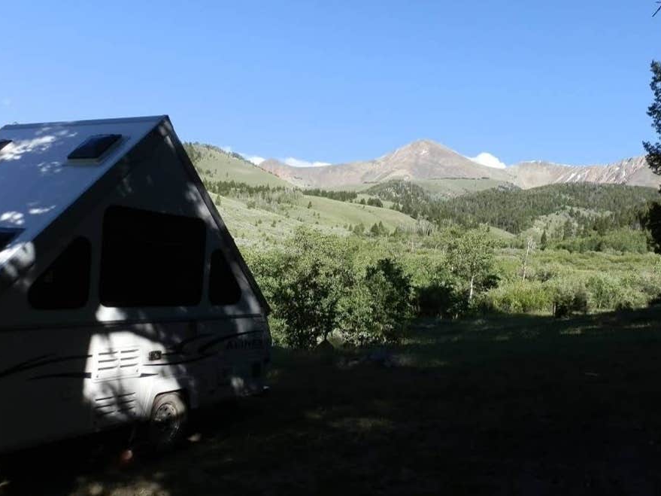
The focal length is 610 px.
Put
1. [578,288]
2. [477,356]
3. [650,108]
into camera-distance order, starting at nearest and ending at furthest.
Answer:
1. [477,356]
2. [650,108]
3. [578,288]

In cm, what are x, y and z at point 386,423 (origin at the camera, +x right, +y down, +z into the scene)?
(71, 225, 787)

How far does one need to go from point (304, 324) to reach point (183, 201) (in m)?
28.1

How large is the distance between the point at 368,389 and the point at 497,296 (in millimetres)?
51112

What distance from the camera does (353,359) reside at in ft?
43.7

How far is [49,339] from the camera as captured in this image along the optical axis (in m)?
5.44

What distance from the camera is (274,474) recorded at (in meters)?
5.99

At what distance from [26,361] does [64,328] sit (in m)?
0.44

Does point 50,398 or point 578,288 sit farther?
point 578,288

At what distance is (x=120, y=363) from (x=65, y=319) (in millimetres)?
790

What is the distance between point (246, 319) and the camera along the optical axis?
805 cm

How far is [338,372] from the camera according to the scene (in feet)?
39.0

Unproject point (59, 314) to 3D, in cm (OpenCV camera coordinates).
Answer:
(-243, 60, 554)

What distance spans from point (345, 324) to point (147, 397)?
28398 millimetres

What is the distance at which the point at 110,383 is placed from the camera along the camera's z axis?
599cm

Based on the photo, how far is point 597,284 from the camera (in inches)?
2152

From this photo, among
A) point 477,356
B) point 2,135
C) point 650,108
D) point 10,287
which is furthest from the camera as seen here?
point 650,108

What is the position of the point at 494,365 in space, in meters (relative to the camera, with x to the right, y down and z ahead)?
(3.24, 2.32, 12.10)

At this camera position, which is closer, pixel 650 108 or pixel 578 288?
pixel 650 108

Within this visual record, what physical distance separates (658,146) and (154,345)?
28991 mm

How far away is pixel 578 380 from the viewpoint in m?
10.2

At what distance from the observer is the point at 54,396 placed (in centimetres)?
546
